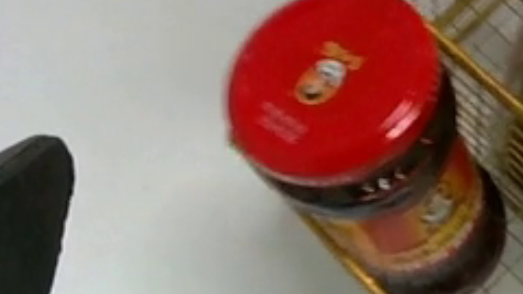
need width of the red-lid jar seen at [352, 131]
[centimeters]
It measures about 5.8 centimeters.
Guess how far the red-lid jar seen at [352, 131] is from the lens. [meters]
Around 0.236 meters.
